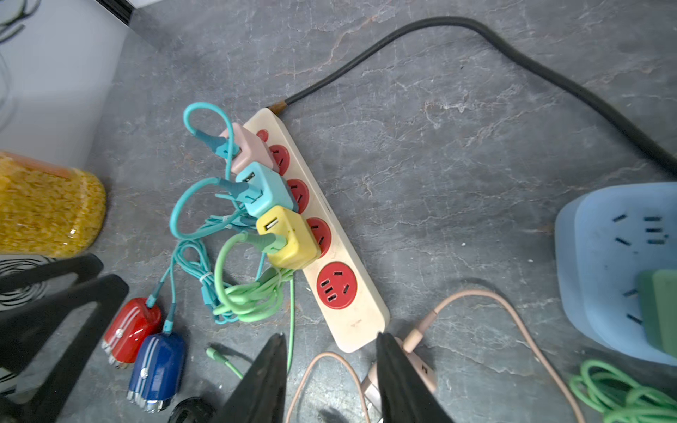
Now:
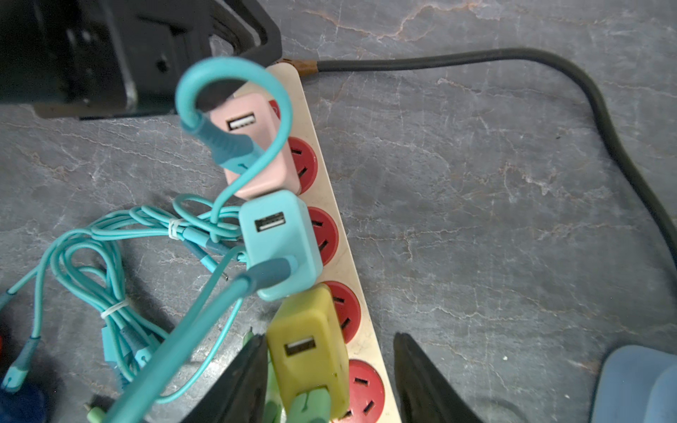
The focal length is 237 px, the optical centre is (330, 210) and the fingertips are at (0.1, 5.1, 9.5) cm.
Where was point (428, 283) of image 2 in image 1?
[387, 207]
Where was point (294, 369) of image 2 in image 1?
[269, 235]
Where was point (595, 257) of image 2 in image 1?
[523, 140]
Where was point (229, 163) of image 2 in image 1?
[218, 151]
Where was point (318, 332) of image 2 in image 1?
[278, 214]
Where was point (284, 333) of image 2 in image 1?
[260, 222]
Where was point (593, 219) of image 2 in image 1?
[511, 112]
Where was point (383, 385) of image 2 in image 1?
[354, 273]
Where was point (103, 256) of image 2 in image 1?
[196, 249]
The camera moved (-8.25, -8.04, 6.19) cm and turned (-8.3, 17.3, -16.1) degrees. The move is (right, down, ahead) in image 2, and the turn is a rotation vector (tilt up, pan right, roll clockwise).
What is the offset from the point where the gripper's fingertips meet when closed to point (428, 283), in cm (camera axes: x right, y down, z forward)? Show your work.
Same point in image 1: (387, 207)
Lens distortion: small
With the camera's turn undone = (387, 207) rotated by (8.3, -17.3, 16.1) degrees = (319, 179)
Disparity in x = 319 - 428 = -109 px
Pixels from centre = 319 - 330 = -11 px
Depth = (focal length × move right - pixels from centre × move ahead) / disparity = (237 × (-8.25) - (-11) × 6.19) / (-109) = (-1955.25 - (-68.09)) / (-109) = -1887.16 / (-109) = 17.3 cm
Right of the camera ≈ 7.1 cm
Down from the camera ≈ 4.9 cm
From the fingertips = (right, down, depth) - fingertips = (7.1, 4.9, 17.3) - (0.1, 5.1, 9.5) = (7.0, -0.2, 7.8) cm
Between the fingers? no
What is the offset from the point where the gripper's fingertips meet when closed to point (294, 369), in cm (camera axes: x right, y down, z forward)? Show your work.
Same point in image 1: (269, 235)
Lens distortion: small
With the camera's turn undone = (269, 235) rotated by (8.3, -17.3, 16.1) degrees = (184, 170)
Disparity in y = 170 - 369 = -199 px
Pixels from centre = 170 - 210 = -40 px
Depth = (focal length × move down - pixels from centre × move ahead) / disparity = (237 × (-8.04) - (-40) × 6.19) / (-199) = (-1905.48 - (-247.6)) / (-199) = -1657.88 / (-199) = 8.3 cm
Right of the camera ≈ -1.3 cm
Down from the camera ≈ 5.2 cm
From the fingertips = (right, down, depth) - fingertips = (-1.3, 5.2, 8.3) - (0.1, 5.1, 9.5) = (-1.4, 0.1, -1.2) cm
Between the fingers? yes
